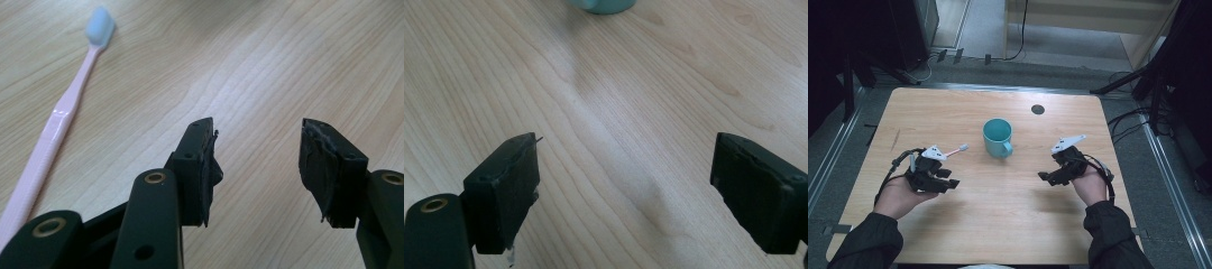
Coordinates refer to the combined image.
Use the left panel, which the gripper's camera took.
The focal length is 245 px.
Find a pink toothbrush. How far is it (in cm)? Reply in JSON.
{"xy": [57, 120], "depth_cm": 15.6}
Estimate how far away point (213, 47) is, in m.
0.194
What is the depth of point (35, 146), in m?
0.156
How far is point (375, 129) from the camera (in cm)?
19.2
